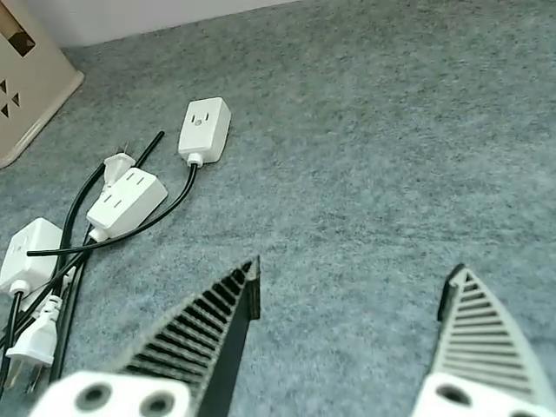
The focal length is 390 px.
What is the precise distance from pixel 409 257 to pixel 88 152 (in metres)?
0.270

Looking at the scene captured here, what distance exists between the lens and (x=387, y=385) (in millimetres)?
167

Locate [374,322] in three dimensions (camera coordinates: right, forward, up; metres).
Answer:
(0.048, 0.183, -0.055)

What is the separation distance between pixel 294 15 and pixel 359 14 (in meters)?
0.063

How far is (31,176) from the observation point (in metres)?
0.335

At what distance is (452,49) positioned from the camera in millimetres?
291

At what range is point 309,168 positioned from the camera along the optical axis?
25.3cm

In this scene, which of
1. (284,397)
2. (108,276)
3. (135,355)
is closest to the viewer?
(135,355)

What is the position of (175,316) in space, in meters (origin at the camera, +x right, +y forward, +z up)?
(-0.023, 0.097, -0.028)

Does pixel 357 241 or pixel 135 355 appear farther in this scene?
pixel 357 241

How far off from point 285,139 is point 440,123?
100mm

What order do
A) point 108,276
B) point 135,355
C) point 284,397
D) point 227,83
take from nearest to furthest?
point 135,355 → point 284,397 → point 108,276 → point 227,83

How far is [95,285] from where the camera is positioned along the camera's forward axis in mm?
242

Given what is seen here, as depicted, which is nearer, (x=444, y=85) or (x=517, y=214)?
(x=517, y=214)

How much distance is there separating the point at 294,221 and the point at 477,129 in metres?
0.124

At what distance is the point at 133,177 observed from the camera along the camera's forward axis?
268mm

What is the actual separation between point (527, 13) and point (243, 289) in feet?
1.046

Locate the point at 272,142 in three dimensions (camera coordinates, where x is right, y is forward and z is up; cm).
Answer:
(0.1, 27.7, 4.4)

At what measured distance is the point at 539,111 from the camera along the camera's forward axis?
234 mm

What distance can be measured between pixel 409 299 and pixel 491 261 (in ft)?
0.141

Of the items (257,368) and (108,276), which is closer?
(257,368)

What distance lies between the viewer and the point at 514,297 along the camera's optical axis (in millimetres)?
175

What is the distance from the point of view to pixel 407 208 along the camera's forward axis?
8.53 inches
